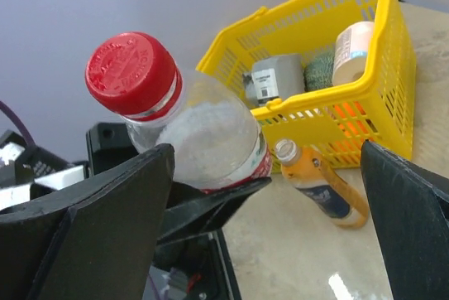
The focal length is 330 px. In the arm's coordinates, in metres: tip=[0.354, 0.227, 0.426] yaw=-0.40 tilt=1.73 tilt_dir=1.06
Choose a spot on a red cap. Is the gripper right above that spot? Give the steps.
Red cap: pixel (131, 70)
Spot straight below the gripper: (265, 148)
Gap right in the image ≈ -0.011 m
Gap up in the image ≈ -0.008 m (as if seen from straight overhead; perspective puts the point's pixel above the landing spot)
Image right, in the arm's axes = (cos(yaw), sin(yaw)) = (cos(-0.40), sin(-0.40)) = (0.921, -0.389)
Image up, in the arm's axes = (-sin(yaw), cos(yaw)) = (0.389, 0.921)
Move = gap right * image right + gap up * image up = -0.011 * (0.921, -0.389) + (-0.008) * (0.389, 0.921) = (-0.013, -0.003) m
Target = tip + move = (0.354, 0.227) + (-0.013, -0.003) = (0.341, 0.224) m
Distance to move = sqrt((-0.013)^2 + (-0.003)^2) = 0.013 m
Lined up (within 0.02 m)? 0.013 < 0.02, so yes
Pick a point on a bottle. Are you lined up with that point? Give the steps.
Bottle: pixel (305, 168)
Spot straight below the gripper: (265, 148)
Gap right in the image ≈ -0.095 m (as if seen from straight overhead; perspective puts the point's pixel right of the landing spot)
Gap up in the image ≈ 0.192 m (as if seen from straight overhead; perspective puts the point's pixel below the landing spot)
Image right, in the arm's axes = (cos(yaw), sin(yaw)) = (cos(-0.40), sin(-0.40)) = (0.921, -0.389)
Image up, in the arm's axes = (-sin(yaw), cos(yaw)) = (0.389, 0.921)
Move = gap right * image right + gap up * image up = -0.095 * (0.921, -0.389) + 0.192 * (0.389, 0.921) = (-0.013, 0.214) m
Target = tip + move = (0.354, 0.227) + (-0.013, 0.214) = (0.341, 0.441) m
Distance to move = sqrt((-0.013)^2 + 0.214^2) = 0.214 m
Lined up (within 0.02 m)? 0.214 >= 0.02, so no
